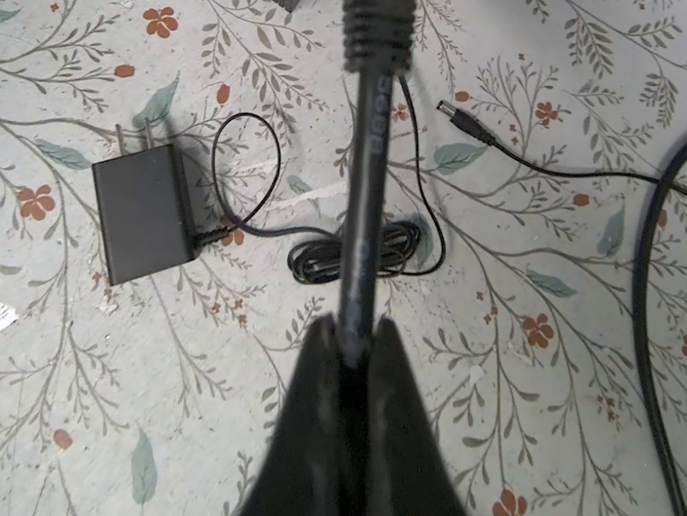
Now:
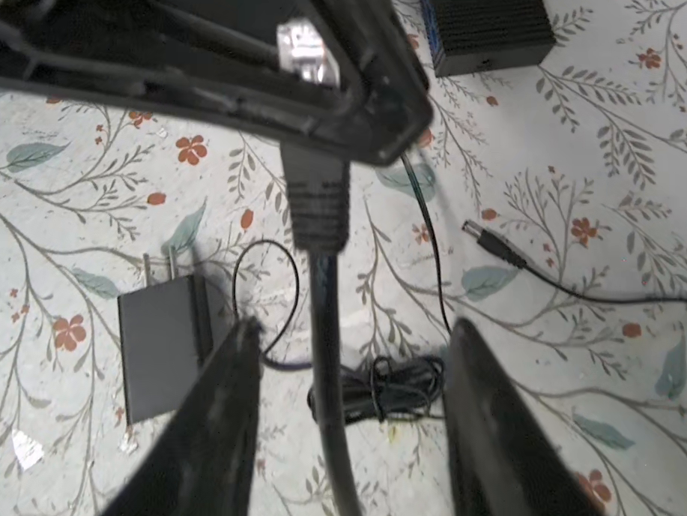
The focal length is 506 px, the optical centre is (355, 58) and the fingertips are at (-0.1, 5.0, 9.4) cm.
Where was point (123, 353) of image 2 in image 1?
[101, 219]
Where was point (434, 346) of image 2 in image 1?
[407, 213]
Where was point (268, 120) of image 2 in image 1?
out of view
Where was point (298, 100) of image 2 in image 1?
out of view
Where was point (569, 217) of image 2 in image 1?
[534, 101]
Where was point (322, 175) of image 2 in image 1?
out of view
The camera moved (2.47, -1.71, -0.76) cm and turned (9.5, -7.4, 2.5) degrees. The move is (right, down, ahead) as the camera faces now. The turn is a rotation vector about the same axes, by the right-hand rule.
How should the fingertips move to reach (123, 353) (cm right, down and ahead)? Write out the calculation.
Match in image 1: (101, 219)
Lens distortion: small
Without the rotation = (101, 219) rotated by (-9.5, 7.4, -2.5) degrees = (173, 315)
Parallax in x = 173 − 123 = 50 px
Pixels from centre = 173 − 355 = -182 px
Depth = (focal length × move right − pixels from centre × move ahead) / parallax = (506 × 2.47 − (-182) × (-0.76)) / 50 = (1249.82 − 138.32) / 50 = 1111.5 / 50 = 22.2 cm
Right of the camera ≈ -10.2 cm
Down from the camera ≈ 12.1 cm
From the fingertips = (right, down, depth) − fingertips = (-10.2, 12.1, 22.2) − (-0.1, 5.0, 9.4) = (-10.1, 7.1, 12.8) cm
Is that point where the fingertips would close? no
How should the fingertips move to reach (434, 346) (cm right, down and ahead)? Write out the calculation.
Match in image 1: (407, 213)
Lens distortion: small
Without the rotation = (407, 213) rotated by (-9.5, 7.4, -2.5) degrees = (490, 312)
Parallax in x = 490 − 434 = 56 px
Pixels from centre = 490 − 355 = 135 px
Depth = (focal length × move right − pixels from centre × move ahead) / parallax = (506 × 2.47 − 135 × (-0.76)) / 56 = (1249.82 − (-102.6)) / 56 = 1352.42 / 56 = 24.2 cm
Right of the camera ≈ 3.8 cm
Down from the camera ≈ 13.0 cm
From the fingertips = (right, down, depth) − fingertips = (3.8, 13.0, 24.2) − (-0.1, 5.0, 9.4) = (3.9, 8.0, 14.8) cm
Is that point where the fingertips would close? no
